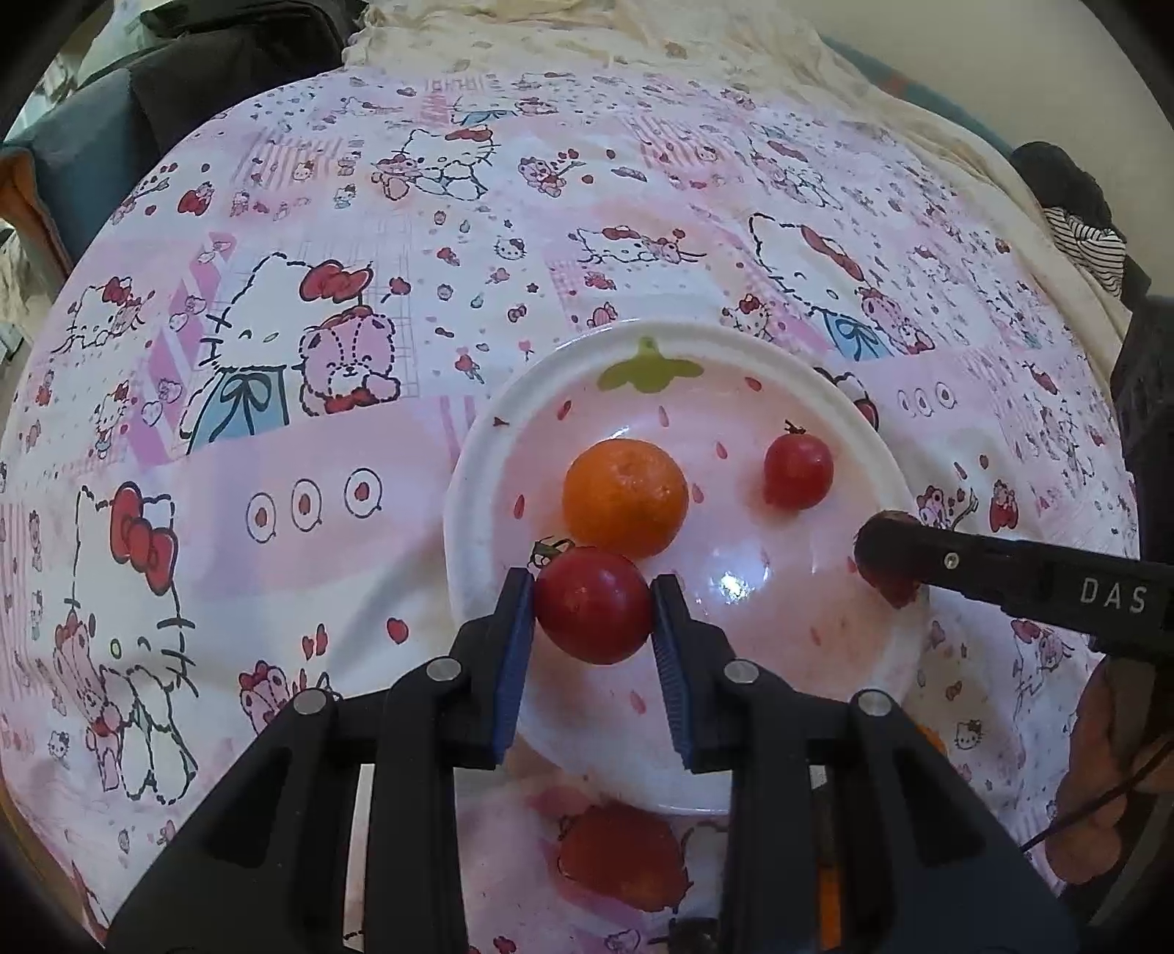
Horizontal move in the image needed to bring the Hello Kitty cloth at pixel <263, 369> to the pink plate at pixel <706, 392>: right.
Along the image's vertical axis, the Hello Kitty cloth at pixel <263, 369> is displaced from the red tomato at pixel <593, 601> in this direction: up.
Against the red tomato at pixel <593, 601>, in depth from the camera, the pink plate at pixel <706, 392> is farther.
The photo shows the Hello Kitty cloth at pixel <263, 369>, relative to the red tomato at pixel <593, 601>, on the left.
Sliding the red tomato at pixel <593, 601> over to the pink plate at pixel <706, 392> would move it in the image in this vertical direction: up.
